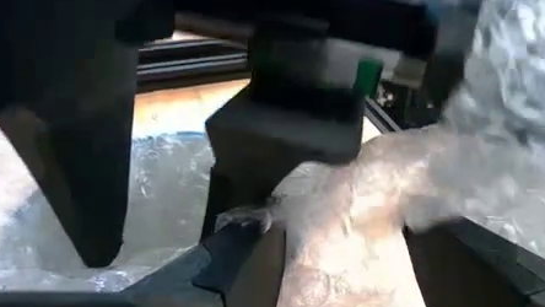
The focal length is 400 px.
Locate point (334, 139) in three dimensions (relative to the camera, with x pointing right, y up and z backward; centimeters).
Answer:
(1.3, 0.3, -8.0)

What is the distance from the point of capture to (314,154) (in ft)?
0.267

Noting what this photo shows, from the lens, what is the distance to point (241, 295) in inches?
2.52

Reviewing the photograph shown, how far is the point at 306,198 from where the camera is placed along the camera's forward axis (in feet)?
0.309

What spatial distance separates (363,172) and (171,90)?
1.025ft

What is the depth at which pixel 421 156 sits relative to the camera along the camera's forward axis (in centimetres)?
9.1

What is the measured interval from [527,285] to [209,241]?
0.055m

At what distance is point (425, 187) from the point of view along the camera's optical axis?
9.1 cm

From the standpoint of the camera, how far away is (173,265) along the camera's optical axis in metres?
0.070

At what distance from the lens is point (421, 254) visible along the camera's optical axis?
0.091m

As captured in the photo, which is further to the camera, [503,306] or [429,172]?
[429,172]

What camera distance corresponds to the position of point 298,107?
8.1 centimetres

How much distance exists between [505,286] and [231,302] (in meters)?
0.042

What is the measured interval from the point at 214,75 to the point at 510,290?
36.1 cm

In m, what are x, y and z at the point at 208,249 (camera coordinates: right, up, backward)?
(-0.011, -0.018, -0.074)

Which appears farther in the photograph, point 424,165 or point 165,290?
point 424,165

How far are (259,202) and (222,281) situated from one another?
0.036m

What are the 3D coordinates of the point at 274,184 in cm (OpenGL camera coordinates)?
(0.1, -0.7, -9.2)

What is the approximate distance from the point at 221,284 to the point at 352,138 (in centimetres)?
3.8

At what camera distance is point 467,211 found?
9.0 centimetres
